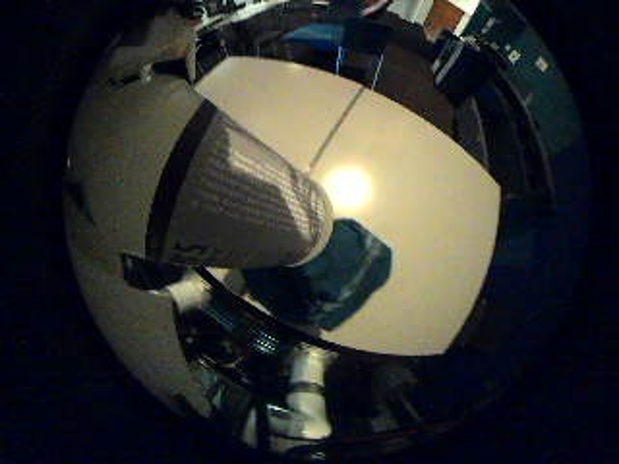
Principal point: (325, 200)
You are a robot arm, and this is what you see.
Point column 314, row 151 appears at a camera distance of forty centimetres.
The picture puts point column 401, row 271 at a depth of thirty-five centimetres.
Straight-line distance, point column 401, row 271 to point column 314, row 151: forty-two centimetres.
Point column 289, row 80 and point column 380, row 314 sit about eighty-seven centimetres from each other.
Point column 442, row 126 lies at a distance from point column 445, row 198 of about one hundred seventy-seven centimetres.
